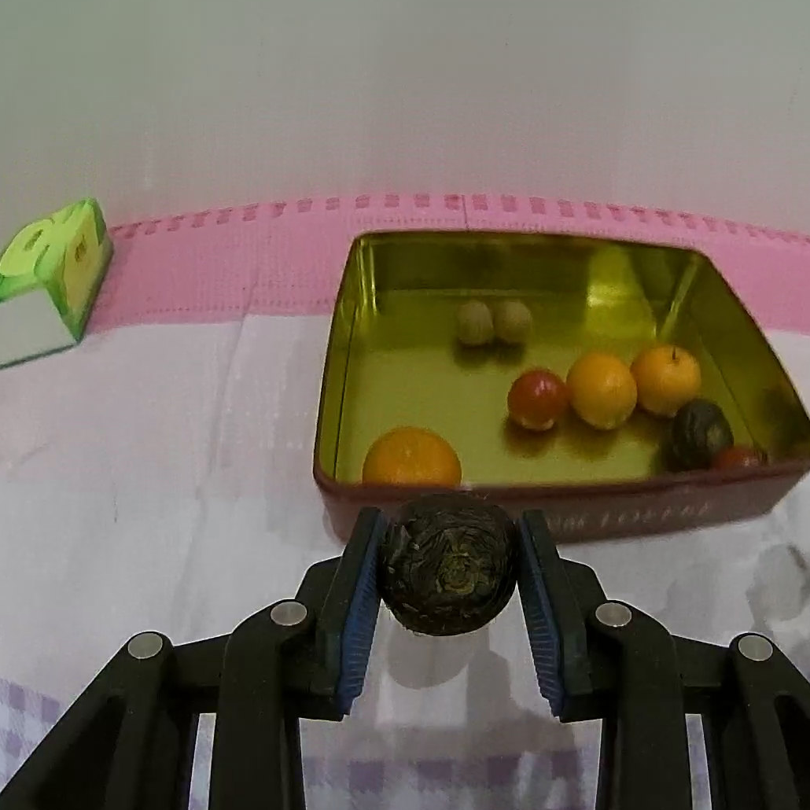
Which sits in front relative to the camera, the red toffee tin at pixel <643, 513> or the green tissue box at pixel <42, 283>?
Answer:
the red toffee tin
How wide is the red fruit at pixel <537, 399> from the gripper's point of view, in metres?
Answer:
0.031 metres
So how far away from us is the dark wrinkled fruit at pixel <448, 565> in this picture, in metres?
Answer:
0.099 metres
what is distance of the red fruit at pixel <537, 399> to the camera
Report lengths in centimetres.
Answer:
23.0 centimetres
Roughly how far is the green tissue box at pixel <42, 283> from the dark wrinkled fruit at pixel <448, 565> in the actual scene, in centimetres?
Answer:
32.6 centimetres
